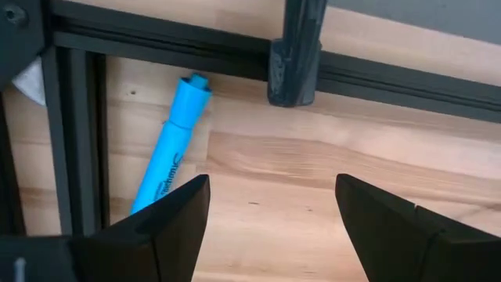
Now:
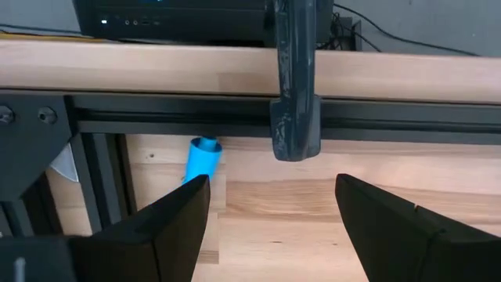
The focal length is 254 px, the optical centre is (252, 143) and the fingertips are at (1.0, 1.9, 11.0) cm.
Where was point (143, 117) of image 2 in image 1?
[128, 38]
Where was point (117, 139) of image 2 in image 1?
[96, 63]
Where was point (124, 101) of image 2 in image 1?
[111, 16]
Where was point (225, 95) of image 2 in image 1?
[223, 29]
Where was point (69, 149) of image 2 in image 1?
[39, 64]
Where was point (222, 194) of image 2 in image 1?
[203, 145]
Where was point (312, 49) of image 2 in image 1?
out of view
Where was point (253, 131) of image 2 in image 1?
[247, 73]
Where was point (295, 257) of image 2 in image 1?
[269, 221]
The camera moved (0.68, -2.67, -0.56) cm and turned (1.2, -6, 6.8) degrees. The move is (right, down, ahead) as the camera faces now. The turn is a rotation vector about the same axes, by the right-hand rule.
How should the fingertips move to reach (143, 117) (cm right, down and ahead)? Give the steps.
In image 1: (128, 38)
Lens distortion: small
Corrected for the turn = (128, 38) rotated by (-1.2, 6, -6.8) degrees = (150, 62)
Shift in y = 62 − 117 = -55 px
Pixels from centre = 62 − 143 = -81 px
Depth = (focal length × move down − pixels from centre × move ahead) ÷ shift = (254 × (-2.67) − (-81) × (-0.56)) ÷ (-55) = (-678.18 − 45.36) ÷ (-55) = -723.54 ÷ (-55) = 13.2 cm
Right of the camera = (x − centre x) × depth ÷ focal length = (143 − 252) × 13.2 ÷ 254 = -5.7 cm
Down from the camera = (y − centre y) × depth ÷ focal length = (117 − 143) × 13.2 ÷ 254 = -1.4 cm
Offset = (right, down, depth) − fingertips = (-5.7, -1.4, 13.2) − (1.0, 1.9, 11.0) = (-6.7, -3.3, 2.2) cm
Is that point where the fingertips would close? no
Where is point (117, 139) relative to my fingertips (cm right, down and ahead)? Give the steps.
In image 1: (96, 63)
Lens distortion: small
Corrected for the turn = (96, 63) rotated by (-1.2, 6, -6.8) degrees = (124, 89)
Shift in y = 89 − 139 = -50 px
Pixels from centre = 89 − 143 = -54 px
Depth = (focal length × move down − pixels from centre × move ahead) ÷ shift = (254 × (-2.67) − (-54) × (-0.56)) ÷ (-50) = (-678.18 − 30.24) ÷ (-50) = -708.42 ÷ (-50) = 14.2 cm
Right of the camera = (x − centre x) × depth ÷ focal length = (117 − 252) × 14.2 ÷ 254 = -7.5 cm
Down from the camera = (y − centre y) × depth ÷ focal length = (139 − 143) × 14.2 ÷ 254 = -0.2 cm
Offset = (right, down, depth) − fingertips = (-7.5, -0.2, 14.2) − (1.0, 1.9, 11.0) = (-8.5, -2.1, 3.2) cm
Is that point where the fingertips would close? no
